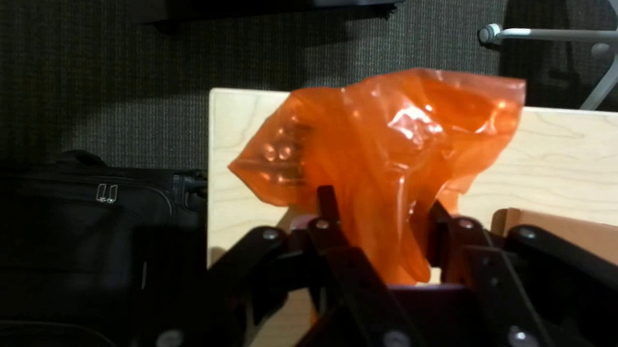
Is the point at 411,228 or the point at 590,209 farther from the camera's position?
the point at 590,209

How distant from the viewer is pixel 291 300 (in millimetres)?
186

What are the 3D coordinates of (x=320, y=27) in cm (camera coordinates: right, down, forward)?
(2.5, -39.5, 94.7)

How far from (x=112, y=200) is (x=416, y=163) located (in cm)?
65.8

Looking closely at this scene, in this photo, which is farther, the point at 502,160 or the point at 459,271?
the point at 502,160

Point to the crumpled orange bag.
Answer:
(371,139)

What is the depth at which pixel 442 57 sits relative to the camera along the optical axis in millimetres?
1010

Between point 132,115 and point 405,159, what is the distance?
0.902 meters

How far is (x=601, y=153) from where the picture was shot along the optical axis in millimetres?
217

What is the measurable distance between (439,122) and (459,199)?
0.244ft

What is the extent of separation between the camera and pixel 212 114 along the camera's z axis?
0.174 m

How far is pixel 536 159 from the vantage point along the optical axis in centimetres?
20.9

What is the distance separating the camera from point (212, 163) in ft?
0.575

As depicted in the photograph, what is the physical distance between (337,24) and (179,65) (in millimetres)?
429

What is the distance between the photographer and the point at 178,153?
908mm

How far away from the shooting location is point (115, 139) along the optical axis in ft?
2.896

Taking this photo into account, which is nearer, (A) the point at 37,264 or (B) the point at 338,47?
(A) the point at 37,264

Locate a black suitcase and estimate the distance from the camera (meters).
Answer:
[82,217], 0.644 meters

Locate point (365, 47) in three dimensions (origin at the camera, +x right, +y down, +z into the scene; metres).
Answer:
(0.150, -0.349, 0.969)
